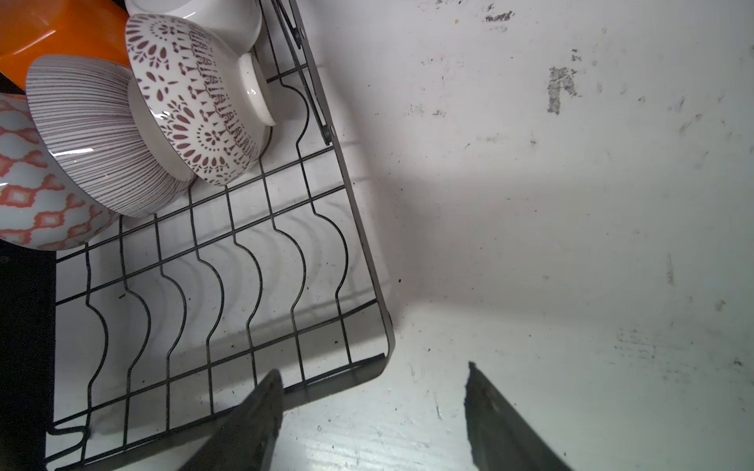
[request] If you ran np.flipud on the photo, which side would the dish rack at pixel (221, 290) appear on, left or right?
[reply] left
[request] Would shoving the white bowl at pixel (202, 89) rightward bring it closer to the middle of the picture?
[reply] yes
